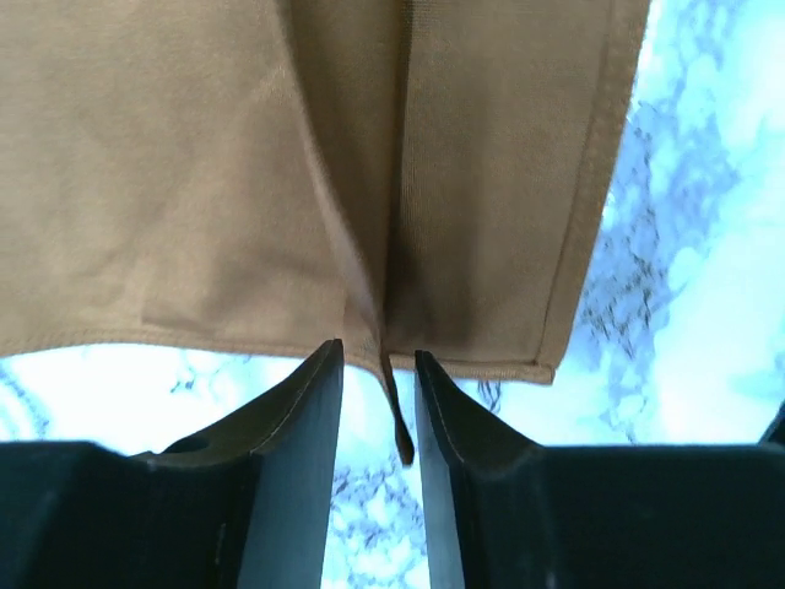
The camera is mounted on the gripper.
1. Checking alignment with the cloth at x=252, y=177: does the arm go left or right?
left
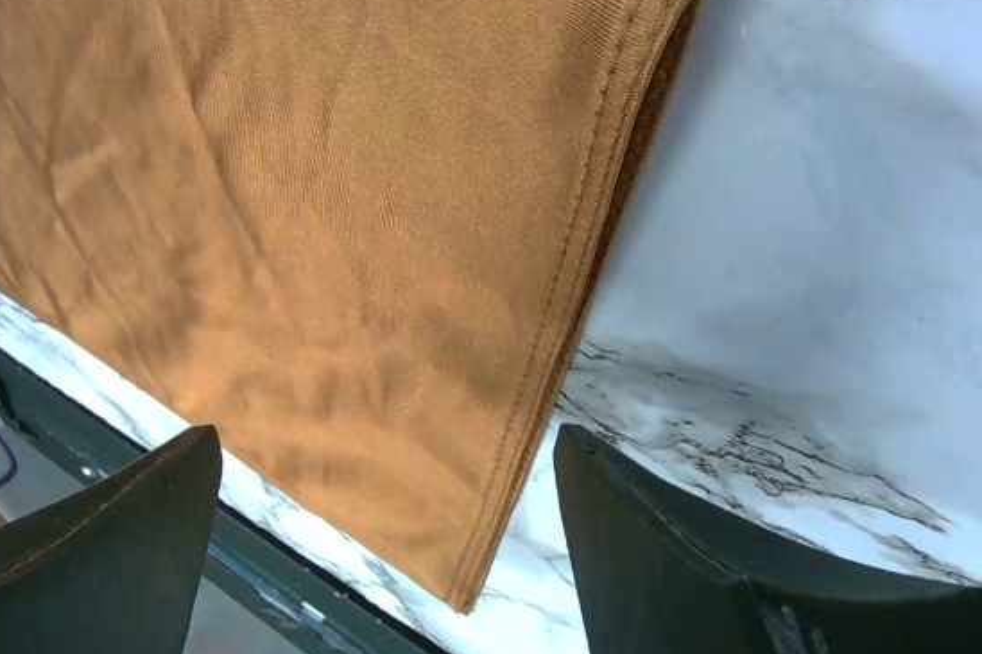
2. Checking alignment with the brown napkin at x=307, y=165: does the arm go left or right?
left
